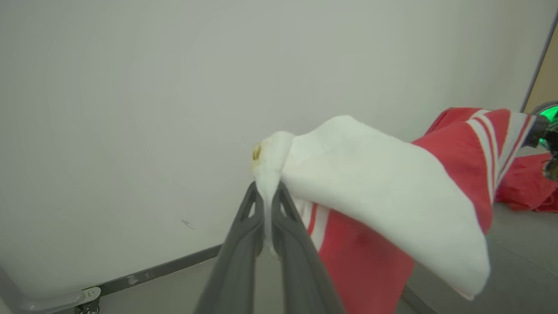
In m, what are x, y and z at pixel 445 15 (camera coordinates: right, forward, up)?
(0.640, 0.855, 0.544)

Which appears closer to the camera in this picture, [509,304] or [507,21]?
[509,304]

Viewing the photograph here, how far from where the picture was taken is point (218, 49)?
558 millimetres

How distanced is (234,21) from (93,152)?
0.463 meters

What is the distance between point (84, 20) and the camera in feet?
1.387

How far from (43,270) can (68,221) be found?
0.164 meters

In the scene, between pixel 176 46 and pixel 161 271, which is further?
pixel 161 271

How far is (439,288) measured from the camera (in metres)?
0.482

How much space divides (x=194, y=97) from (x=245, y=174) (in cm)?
27.8

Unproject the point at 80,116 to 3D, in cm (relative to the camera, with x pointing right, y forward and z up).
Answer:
(-44.2, 48.1, 9.0)

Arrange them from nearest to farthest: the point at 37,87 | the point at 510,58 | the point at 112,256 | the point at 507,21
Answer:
the point at 37,87, the point at 112,256, the point at 507,21, the point at 510,58

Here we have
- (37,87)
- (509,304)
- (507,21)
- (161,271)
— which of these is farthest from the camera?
(507,21)

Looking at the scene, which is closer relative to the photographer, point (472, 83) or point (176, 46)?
point (176, 46)

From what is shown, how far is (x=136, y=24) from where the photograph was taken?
1.524ft

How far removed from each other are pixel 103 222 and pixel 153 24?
20.16 inches

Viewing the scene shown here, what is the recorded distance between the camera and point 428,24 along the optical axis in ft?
2.730

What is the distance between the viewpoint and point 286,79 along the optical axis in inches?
26.37

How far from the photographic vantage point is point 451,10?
86.0cm

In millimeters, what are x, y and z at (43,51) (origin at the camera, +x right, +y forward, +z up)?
(-469, 412, 211)

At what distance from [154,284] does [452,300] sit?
783mm

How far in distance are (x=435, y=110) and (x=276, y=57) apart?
832mm

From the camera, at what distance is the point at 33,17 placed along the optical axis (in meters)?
0.383

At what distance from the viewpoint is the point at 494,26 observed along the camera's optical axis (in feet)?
3.370
